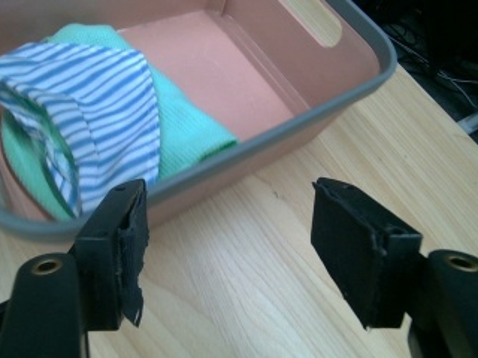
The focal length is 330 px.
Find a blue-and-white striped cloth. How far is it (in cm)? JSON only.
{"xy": [73, 90], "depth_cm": 22.6}
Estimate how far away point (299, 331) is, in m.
0.213
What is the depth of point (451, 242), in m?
0.276
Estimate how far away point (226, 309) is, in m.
0.209
